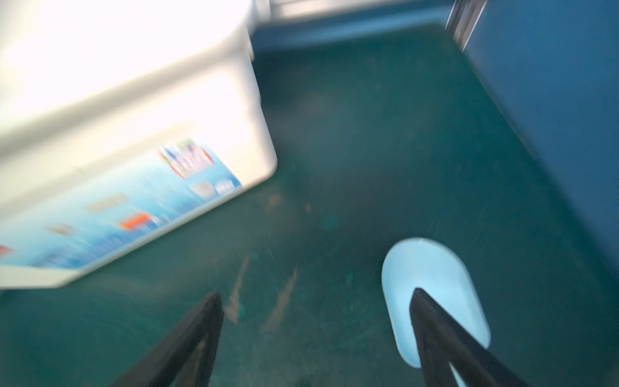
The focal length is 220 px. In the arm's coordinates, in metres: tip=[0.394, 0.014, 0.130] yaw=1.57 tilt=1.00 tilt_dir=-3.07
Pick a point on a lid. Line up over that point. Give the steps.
Lid: pixel (76, 47)
Where the gripper would land: (324, 305)
Error right in the image ≈ -0.119 m
Error up in the image ≈ 0.111 m
Image right, in the arm's axes = (cos(yaw), sin(yaw)) = (cos(1.57), sin(1.57)) = (0.001, 1.000)
Image up, in the arm's axes = (-sin(yaw), cos(yaw)) = (-1.000, 0.001)
Move = error right × image right + error up × image up = -0.119 × (0.001, 1.000) + 0.111 × (-1.000, 0.001) = (-0.111, -0.119) m
New position = tip + move = (0.394, 0.014) + (-0.111, -0.119) = (0.283, -0.105) m
Length of the move = √((-0.111)² + (-0.119)²) = 0.163 m
Lined up to begin with (within 0.02 m)? 0.163 ≥ 0.02, so no
